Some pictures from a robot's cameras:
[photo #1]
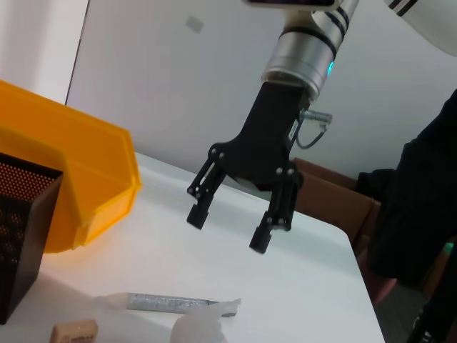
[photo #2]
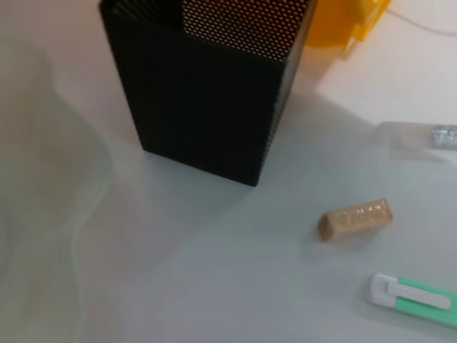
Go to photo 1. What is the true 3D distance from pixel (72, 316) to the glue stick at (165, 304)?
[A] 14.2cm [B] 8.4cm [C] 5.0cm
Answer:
B
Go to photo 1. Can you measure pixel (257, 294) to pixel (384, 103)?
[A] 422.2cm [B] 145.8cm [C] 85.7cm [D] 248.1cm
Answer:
D
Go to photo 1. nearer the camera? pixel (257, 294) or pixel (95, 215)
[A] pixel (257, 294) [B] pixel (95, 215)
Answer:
B
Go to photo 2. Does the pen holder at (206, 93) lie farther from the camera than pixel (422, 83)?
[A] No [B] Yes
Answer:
A
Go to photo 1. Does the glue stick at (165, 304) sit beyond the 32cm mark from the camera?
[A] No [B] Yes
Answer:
B
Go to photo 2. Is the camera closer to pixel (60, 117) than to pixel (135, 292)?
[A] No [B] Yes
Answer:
A
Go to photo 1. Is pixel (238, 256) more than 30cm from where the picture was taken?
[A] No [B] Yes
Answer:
B
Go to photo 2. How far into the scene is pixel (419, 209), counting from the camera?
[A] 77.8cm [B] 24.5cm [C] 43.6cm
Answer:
B
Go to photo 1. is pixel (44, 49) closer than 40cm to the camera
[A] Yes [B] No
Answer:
B
